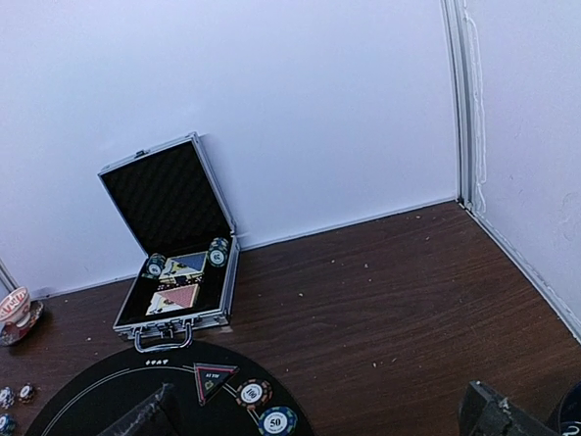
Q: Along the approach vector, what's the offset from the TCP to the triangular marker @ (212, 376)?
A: 21.5cm
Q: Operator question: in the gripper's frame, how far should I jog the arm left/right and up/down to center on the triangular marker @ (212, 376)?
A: Left 13.8cm / down 23.7cm
